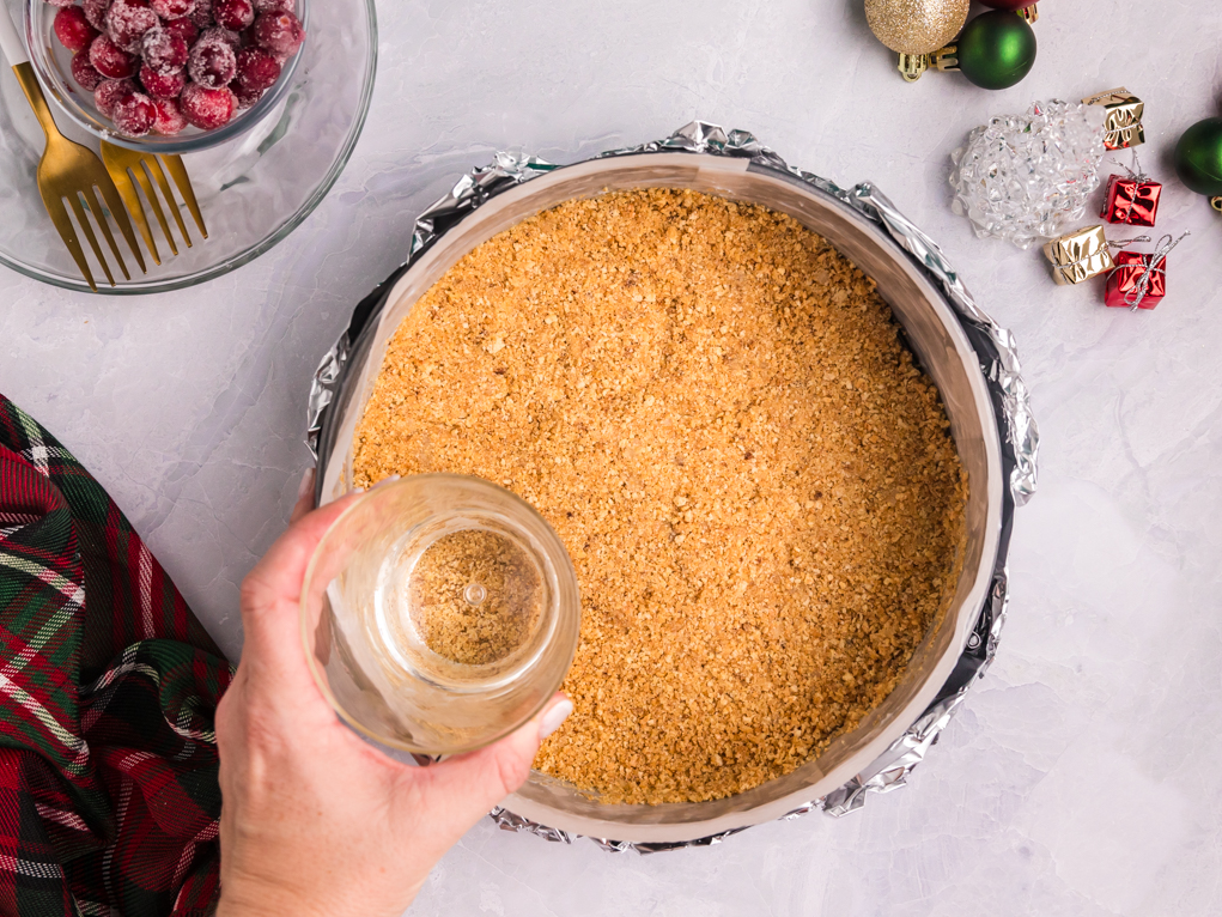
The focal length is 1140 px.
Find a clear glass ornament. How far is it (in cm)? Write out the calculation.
Pixel: (1029, 172)
Edge pixels: (965, 216), (1105, 117)
Span in the image = √((1105 − 965)² + (216 − 117)²) = 171 px
Actual span ≈ 6.0 cm
Distance = focal length × actual span / span in the image = 1140 × 6.0 / 171 = 40.0 cm
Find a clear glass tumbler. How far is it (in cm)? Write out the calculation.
Pixel: (441, 613)
Edge pixels: (375, 739), (504, 490)
Span in the image = √((504 − 375)² + (739 − 490)²) = 280 px
Actual span ≈ 8.8 cm
Distance = focal length × actual span / span in the image = 1140 × 8.8 / 280 = 35.8 cm
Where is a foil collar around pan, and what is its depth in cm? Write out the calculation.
Pixel: (946, 283)
Edge pixels: (509, 156), (992, 656)
Span in the image = √((992 − 509)² + (656 − 156)²) = 695 px
Actual span ≈ 23.2 cm
Distance = focal length × actual span / span in the image = 1140 × 23.2 / 695 = 38.1 cm
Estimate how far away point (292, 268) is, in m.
0.414
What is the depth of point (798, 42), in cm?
41.5
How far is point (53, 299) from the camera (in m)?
0.420
